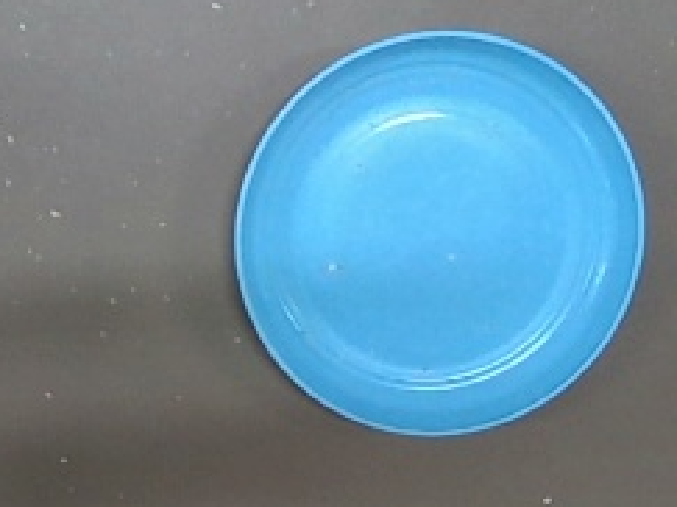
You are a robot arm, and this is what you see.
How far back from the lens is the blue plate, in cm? 53 cm
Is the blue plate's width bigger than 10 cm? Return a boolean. true
